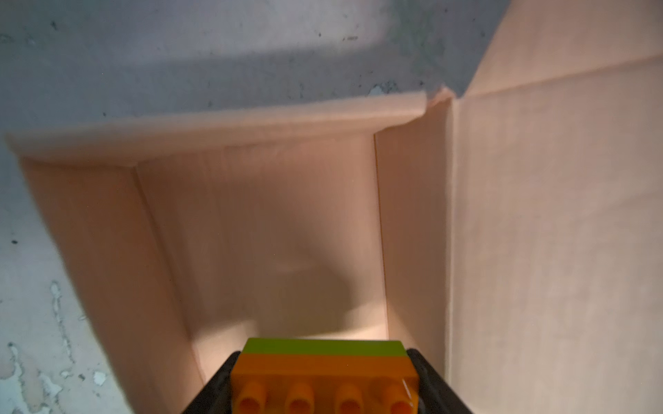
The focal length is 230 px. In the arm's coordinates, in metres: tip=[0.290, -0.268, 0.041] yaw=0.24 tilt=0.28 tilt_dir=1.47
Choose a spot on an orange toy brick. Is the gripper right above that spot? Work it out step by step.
Orange toy brick: pixel (288, 375)
Spot straight below the gripper: (320, 360)
Offset right in the picture ≈ -0.012 m
Offset up in the picture ≈ 0.010 m, after correcting for the viewing angle (in raw pixels, the point is below the landing spot)
Picture right, in the arm's axes = (cos(yaw), sin(yaw)) = (cos(0.24), sin(0.24)) = (0.971, 0.238)
Picture up, in the arm's axes = (-sin(yaw), cos(yaw)) = (-0.238, 0.971)
Move = offset right × picture right + offset up × picture up = -0.012 × (0.971, 0.238) + 0.010 × (-0.238, 0.971) = (-0.014, 0.007) m
Target = tip + move = (0.290, -0.268) + (-0.014, 0.007) = (0.276, -0.261) m
Length of the move = √((-0.014)² + 0.007²) = 0.016 m
Lined up (within 0.02 m)? 0.016 < 0.02, so yes
